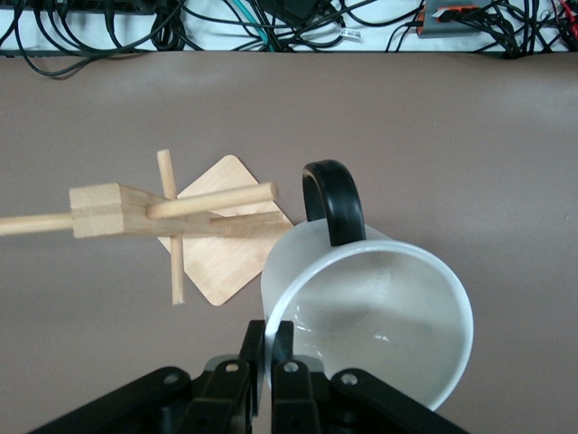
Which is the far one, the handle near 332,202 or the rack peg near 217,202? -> The more distant is the rack peg.
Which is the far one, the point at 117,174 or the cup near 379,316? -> The more distant is the point at 117,174.
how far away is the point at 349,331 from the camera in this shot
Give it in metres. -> It's roughly 0.230 m from the lens.
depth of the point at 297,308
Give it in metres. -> The depth is 0.237 m.
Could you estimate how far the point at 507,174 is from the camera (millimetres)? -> 517 mm or so.
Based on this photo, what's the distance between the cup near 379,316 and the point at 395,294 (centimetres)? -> Roughly 1.8 cm.
